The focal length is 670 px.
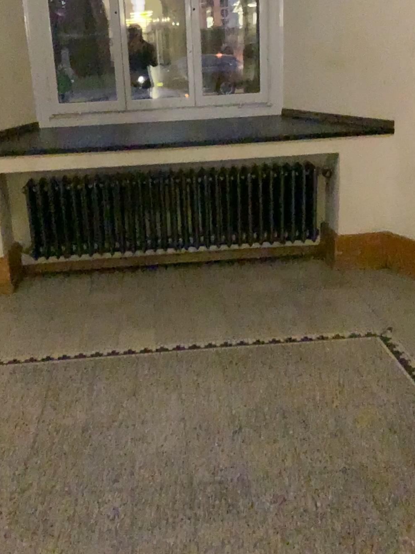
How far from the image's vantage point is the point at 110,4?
4.63 m

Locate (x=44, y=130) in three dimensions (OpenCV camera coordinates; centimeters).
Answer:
(-120, -107, 481)

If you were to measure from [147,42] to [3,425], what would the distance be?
310 centimetres

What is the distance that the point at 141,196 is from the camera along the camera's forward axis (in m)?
4.27

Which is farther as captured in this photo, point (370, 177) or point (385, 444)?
point (370, 177)

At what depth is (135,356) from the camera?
3.34 metres

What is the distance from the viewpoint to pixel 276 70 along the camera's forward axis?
4859 mm

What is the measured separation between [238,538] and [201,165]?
8.39 feet

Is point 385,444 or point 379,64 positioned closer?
point 385,444

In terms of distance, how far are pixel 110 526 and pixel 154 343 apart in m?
1.33

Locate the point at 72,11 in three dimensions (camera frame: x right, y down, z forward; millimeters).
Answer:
(-968, -1903, 4641)

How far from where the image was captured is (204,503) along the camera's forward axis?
90.4 inches

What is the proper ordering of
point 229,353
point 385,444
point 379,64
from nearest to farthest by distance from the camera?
point 385,444, point 229,353, point 379,64

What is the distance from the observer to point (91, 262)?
4.42 metres

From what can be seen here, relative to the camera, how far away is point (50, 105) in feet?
15.8

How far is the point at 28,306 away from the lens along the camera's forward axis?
4010 millimetres

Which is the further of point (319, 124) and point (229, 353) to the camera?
point (319, 124)

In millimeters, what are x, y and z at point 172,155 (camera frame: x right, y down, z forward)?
(-217, -758, 4133)

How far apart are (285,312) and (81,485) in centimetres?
171

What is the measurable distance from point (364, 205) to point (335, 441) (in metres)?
2.11

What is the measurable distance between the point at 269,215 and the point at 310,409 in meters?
1.81

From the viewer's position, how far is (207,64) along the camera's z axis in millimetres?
4853

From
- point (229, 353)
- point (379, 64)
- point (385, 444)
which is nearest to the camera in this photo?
point (385, 444)
